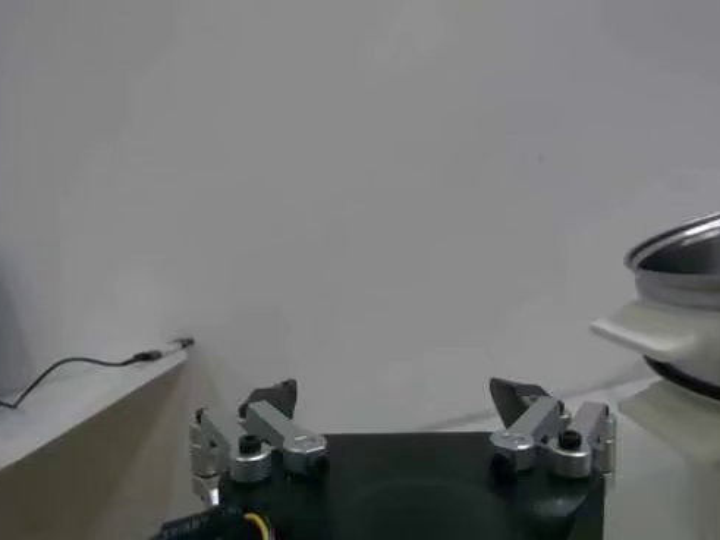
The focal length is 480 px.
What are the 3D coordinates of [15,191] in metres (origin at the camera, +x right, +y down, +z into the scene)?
(-0.513, -0.116, 0.722)

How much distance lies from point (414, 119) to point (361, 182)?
10.8 centimetres

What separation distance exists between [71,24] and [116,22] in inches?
2.69

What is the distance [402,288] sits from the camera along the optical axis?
0.665 metres

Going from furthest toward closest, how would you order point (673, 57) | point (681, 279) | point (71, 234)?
point (71, 234), point (673, 57), point (681, 279)

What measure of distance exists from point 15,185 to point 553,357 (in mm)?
818

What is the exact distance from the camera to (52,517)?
774 mm

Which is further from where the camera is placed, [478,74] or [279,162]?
[279,162]

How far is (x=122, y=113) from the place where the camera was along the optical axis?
0.687 m

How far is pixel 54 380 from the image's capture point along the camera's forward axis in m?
0.724

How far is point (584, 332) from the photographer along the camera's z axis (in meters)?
0.643

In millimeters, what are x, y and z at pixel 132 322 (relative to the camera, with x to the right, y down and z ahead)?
(-338, 78, 720)

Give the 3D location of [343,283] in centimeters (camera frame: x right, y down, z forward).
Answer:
(-2.2, 2.0, 67.4)

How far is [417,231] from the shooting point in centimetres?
65.4

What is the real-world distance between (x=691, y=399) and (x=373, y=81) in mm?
516

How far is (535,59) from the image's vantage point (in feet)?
2.006

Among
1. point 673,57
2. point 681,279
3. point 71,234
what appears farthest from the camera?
point 71,234

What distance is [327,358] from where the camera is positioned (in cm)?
68.9

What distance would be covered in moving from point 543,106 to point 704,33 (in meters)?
0.209

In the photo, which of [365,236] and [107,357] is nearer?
[365,236]

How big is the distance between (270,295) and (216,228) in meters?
0.123

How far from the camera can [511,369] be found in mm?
660
